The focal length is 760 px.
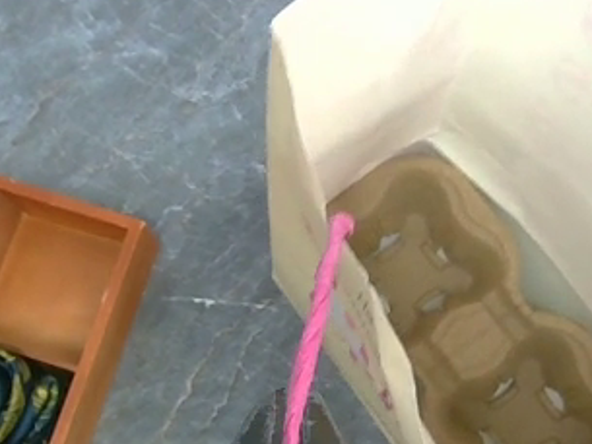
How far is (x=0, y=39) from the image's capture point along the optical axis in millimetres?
517

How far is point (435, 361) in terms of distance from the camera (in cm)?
40.1

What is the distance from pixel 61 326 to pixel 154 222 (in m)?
0.085

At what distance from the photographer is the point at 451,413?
39.5 centimetres

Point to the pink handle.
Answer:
[317,322]

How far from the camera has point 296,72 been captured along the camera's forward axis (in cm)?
23.0

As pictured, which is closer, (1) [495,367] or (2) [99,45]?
(1) [495,367]

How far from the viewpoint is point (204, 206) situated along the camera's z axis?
0.479m

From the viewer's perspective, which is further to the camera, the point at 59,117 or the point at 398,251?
the point at 59,117

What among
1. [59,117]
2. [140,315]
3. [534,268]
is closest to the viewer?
[534,268]

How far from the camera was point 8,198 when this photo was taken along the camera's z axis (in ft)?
1.464

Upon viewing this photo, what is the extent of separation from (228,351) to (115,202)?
4.68 inches

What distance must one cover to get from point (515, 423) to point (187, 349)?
193 millimetres

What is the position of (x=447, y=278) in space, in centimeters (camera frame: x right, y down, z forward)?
(8.2, 3.1, 41.0)

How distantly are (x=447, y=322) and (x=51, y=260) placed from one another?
0.786 feet

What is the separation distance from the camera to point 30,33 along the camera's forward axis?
1.700 feet

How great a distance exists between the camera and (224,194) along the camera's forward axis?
48.1 cm

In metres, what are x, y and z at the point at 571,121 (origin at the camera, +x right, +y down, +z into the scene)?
(0.108, -0.039, 0.303)
